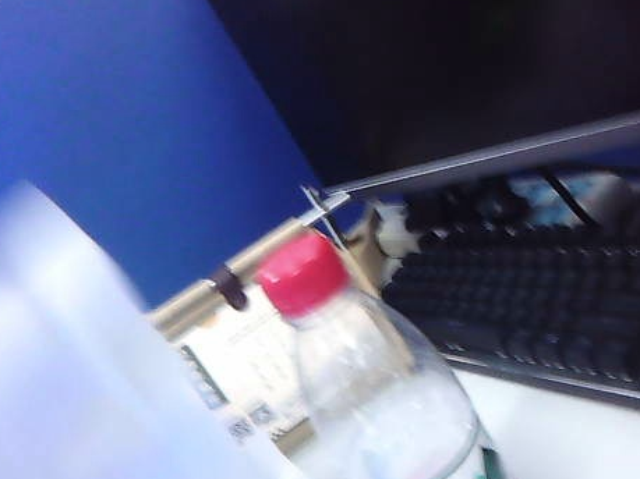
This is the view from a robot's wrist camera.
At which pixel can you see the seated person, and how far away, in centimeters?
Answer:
I'd need a view that shows the seated person, and this one doesn't.
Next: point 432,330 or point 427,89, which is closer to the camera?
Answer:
Point 427,89
